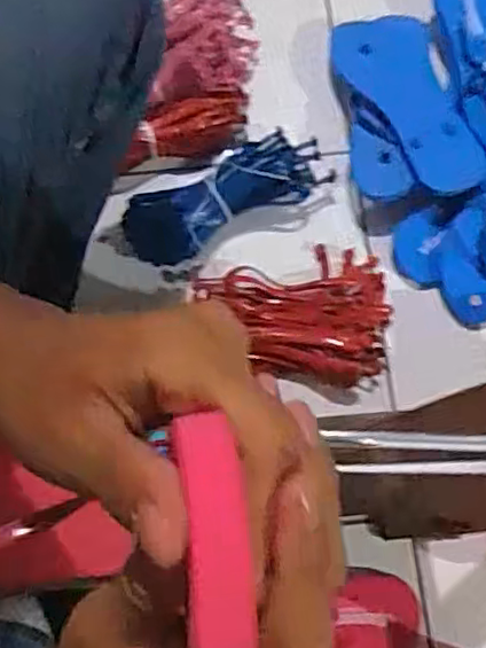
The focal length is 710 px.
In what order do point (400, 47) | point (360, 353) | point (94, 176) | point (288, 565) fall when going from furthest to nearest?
1. point (400, 47)
2. point (360, 353)
3. point (94, 176)
4. point (288, 565)

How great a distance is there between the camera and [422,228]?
29.44 inches

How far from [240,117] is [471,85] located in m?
0.257

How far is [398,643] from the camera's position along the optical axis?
687 millimetres

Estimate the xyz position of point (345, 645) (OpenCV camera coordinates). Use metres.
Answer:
(0.097, 0.299, 0.688)

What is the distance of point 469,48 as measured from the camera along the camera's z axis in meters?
0.759

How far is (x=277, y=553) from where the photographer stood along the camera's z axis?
0.631 ft

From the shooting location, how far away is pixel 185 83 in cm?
72.3

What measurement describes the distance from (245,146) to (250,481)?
2.017 ft

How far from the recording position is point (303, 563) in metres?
0.192

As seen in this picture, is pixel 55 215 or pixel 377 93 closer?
pixel 55 215

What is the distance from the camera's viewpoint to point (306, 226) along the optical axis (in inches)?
30.40

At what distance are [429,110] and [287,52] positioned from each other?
234 mm

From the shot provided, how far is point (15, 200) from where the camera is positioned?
0.533 metres

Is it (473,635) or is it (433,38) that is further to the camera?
(433,38)

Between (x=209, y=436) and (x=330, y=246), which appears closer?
(x=209, y=436)

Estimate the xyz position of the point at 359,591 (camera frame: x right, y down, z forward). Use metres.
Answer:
(0.112, 0.252, 0.693)

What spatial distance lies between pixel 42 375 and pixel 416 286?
0.598m

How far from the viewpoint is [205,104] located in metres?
0.736

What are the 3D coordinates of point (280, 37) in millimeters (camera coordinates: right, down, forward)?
(48, -368, 884)

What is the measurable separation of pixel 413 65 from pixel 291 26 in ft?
0.623

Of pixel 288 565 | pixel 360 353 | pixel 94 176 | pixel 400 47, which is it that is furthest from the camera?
pixel 400 47

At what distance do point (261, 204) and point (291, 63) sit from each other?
25.6 cm
